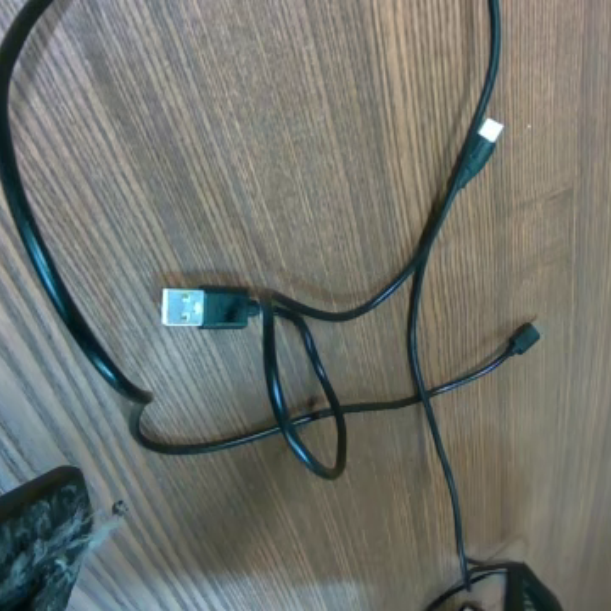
**Question:** Suppose you drive the end effector forward by 20 cm. Would you still come up short of the silver USB plug seen at (199, 306)?
**Answer:** no

**Question:** L/R offset to the silver USB plug seen at (199, 306) from the tips? Report lengths in cm. Reply in plain English.
**Answer:** For the silver USB plug seen at (199, 306): 5.4 cm left.

